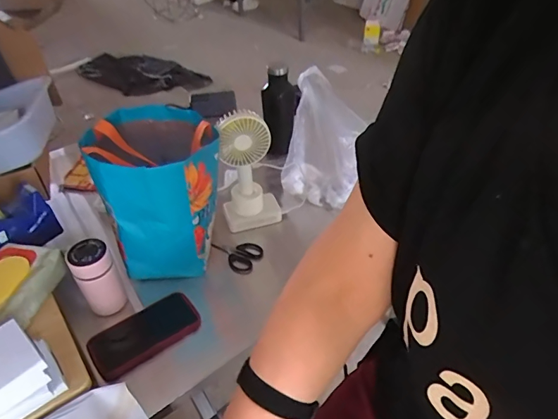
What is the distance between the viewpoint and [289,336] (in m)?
0.374

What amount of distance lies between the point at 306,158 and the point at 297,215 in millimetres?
132

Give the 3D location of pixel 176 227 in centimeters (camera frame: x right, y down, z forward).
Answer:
(-17.7, 3.0, 72.6)

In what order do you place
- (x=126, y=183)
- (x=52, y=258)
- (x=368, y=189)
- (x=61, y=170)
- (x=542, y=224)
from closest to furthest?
(x=542, y=224), (x=368, y=189), (x=126, y=183), (x=52, y=258), (x=61, y=170)

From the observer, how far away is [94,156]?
0.642 meters

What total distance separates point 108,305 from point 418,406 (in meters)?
0.558

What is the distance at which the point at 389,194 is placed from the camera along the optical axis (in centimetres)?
31.3

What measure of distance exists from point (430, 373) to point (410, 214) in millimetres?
113

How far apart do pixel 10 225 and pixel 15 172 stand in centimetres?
13.9

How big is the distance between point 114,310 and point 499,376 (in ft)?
2.130

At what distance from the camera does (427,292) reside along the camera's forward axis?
10.98 inches

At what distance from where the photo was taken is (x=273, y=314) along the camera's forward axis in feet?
1.268

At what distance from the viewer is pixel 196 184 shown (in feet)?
2.223

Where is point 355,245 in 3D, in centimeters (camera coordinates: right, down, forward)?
(6.4, 3.0, 35.2)

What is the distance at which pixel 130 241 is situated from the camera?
0.724 meters

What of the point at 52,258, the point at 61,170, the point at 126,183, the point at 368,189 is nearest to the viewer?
the point at 368,189

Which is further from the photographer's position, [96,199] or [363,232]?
[96,199]

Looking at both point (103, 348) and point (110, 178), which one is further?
point (103, 348)

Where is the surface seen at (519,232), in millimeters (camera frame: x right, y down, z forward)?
(122, 11, 216)

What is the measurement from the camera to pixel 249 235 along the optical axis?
2.872 ft

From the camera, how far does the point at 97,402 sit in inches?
21.72

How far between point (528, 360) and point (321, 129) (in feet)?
2.497

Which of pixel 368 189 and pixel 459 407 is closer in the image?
pixel 459 407
